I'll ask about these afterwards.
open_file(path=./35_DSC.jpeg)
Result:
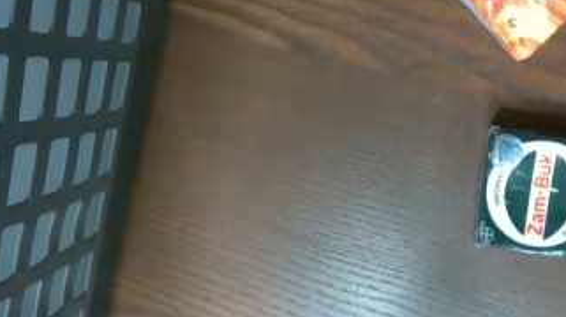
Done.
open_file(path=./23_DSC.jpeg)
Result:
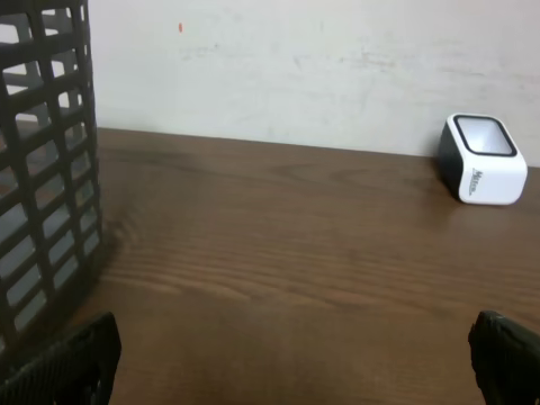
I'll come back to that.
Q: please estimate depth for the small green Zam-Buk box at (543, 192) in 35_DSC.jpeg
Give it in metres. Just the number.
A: 0.277
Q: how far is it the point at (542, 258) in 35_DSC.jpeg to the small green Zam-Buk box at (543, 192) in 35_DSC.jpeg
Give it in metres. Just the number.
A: 0.048
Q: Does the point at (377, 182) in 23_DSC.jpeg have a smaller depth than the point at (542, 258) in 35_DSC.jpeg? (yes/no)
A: No
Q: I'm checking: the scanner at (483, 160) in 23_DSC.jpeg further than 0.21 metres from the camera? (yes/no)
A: Yes
